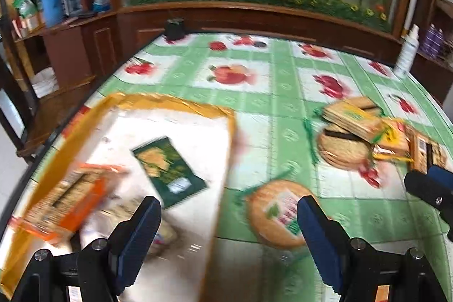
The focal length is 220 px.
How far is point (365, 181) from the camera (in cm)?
24.1
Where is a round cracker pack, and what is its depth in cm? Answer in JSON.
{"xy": [272, 206], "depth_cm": 20.2}
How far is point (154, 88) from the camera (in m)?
0.373
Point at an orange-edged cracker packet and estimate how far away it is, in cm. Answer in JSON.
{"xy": [56, 218], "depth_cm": 13.4}
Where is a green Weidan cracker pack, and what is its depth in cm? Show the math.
Position in the image: (170, 174)
Opposite edges: (150, 179), (184, 159)
Span in the image = √((184 - 150)² + (179 - 159)²) = 39 px
Actual span ≈ 4.4 cm
Distance from the camera = focal length × actual span / span in the image = 220 × 4.4 / 39 = 24.8 cm
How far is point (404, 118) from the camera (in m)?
0.348
